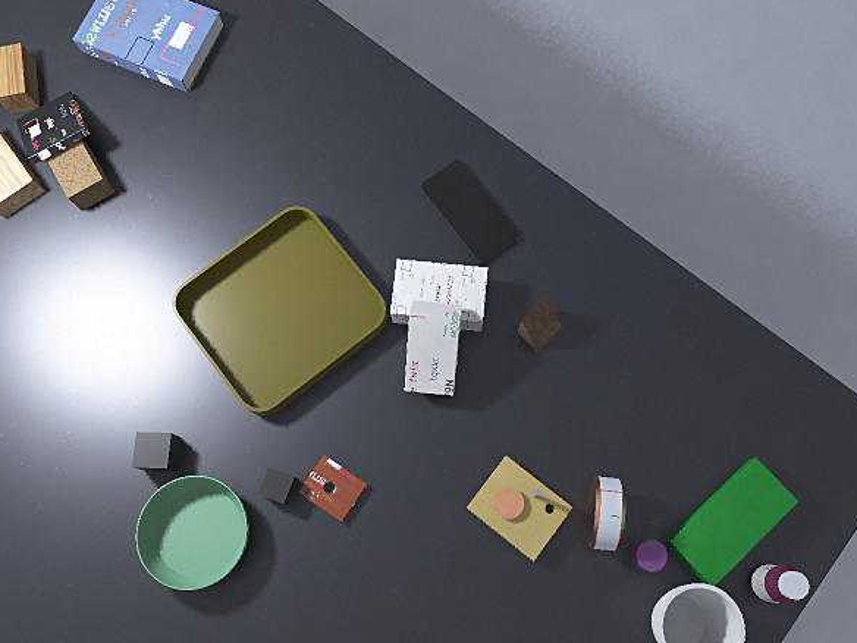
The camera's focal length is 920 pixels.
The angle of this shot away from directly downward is 14 deg.
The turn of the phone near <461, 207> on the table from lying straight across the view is 54 deg.
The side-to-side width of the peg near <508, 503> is 3.8 cm.
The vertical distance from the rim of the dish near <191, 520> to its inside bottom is 3.7 cm.
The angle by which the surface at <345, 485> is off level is 0 deg.
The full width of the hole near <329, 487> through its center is 1.4 cm.
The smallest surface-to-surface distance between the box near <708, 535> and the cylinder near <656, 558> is 1.0 cm.
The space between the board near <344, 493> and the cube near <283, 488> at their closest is 0.7 cm.
